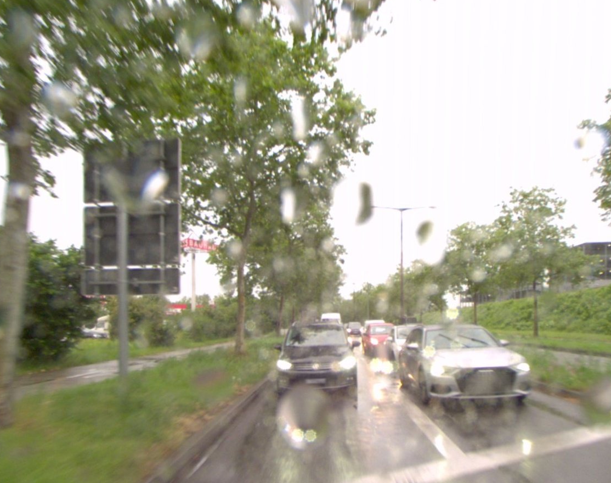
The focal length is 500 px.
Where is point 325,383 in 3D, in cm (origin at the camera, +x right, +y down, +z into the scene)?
(43, 290, 985)

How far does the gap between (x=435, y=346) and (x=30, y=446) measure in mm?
7895

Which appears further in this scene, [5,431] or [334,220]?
[334,220]

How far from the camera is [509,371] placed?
811 centimetres

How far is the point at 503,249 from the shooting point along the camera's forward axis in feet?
127

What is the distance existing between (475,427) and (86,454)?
5.65 m

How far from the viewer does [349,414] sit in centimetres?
874

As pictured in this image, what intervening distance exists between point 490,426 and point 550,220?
30.4 meters

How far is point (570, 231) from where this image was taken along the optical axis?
34808 millimetres

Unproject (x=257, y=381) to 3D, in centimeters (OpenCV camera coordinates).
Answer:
(-122, 363, 1259)

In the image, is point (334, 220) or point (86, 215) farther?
point (334, 220)

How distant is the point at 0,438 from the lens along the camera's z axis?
5.26m

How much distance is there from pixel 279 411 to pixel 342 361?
1.99 m

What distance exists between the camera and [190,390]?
423 inches

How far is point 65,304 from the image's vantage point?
58.0 feet

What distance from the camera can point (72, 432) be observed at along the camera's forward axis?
21.0ft

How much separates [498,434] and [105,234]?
7.74 metres

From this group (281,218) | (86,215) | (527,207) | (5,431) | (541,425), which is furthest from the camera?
(527,207)

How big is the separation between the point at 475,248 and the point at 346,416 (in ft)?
145

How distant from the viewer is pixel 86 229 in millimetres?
9774

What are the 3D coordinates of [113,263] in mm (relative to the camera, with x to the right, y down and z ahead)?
(-3581, 465, 9585)

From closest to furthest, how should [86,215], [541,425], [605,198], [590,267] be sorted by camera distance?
[541,425], [86,215], [605,198], [590,267]

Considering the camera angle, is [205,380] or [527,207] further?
[527,207]
